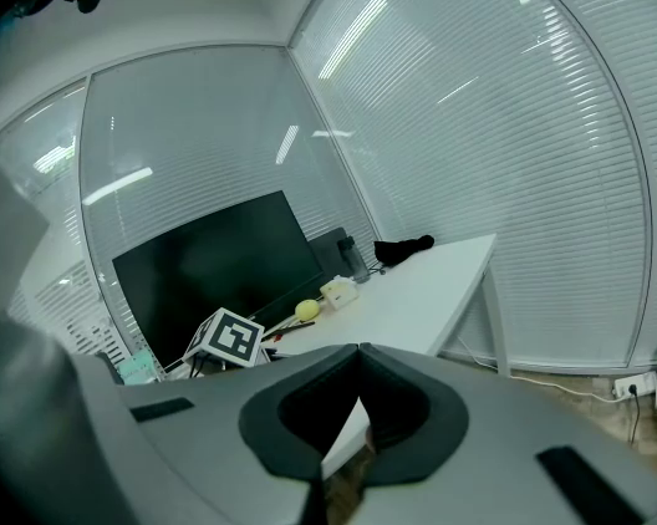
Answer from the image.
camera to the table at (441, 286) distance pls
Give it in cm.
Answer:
That's 41.2 cm.
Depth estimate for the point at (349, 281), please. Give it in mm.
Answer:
That's 625 mm.
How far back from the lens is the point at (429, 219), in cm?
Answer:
73.5 cm from the camera.
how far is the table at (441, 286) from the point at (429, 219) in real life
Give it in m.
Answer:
0.441 m or so.
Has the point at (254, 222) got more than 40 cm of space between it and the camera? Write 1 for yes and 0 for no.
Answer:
1
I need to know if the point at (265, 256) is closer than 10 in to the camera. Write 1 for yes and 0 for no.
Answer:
0
